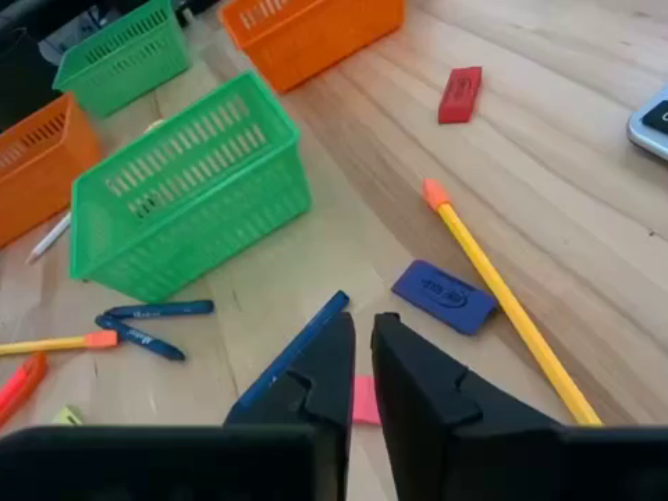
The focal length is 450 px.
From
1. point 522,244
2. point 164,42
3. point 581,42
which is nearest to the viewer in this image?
point 522,244

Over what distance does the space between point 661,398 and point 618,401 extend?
0.046 ft

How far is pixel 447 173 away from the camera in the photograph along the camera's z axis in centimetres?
27.2

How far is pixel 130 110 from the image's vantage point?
511mm

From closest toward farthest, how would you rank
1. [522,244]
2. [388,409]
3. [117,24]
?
[388,409], [522,244], [117,24]

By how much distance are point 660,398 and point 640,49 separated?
0.723ft

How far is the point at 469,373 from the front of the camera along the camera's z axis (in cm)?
7.4

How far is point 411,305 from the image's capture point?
22.8 cm

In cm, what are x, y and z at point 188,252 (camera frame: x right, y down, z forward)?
(-8.7, 0.1, 26.7)

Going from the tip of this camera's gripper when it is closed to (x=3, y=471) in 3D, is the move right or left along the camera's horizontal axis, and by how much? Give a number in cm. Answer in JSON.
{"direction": "left", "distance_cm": 3.4}

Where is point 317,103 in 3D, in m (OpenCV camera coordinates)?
(-0.013, -0.120, 0.369)

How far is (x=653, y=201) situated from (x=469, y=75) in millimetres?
147

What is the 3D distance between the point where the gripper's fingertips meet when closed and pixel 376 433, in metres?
0.105

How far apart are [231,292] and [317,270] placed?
2.24 inches

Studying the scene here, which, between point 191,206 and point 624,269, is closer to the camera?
point 624,269

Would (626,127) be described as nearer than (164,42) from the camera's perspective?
Yes

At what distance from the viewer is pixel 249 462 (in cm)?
3.5

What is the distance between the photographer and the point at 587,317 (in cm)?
19.2

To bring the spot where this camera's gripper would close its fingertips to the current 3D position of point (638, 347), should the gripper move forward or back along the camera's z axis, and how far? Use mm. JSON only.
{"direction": "forward", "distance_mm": 69}

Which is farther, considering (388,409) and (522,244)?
(522,244)

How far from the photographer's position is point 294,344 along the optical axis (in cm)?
23.6

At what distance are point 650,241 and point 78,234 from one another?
31.2 centimetres

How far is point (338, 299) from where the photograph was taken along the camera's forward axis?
0.240 m

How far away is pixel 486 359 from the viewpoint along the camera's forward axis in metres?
0.197

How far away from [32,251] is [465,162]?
0.367 meters

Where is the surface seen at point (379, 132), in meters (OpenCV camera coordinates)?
(0.032, -0.083, 0.319)

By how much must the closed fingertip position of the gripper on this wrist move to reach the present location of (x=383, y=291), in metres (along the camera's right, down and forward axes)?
(0.017, 0.003, 0.128)
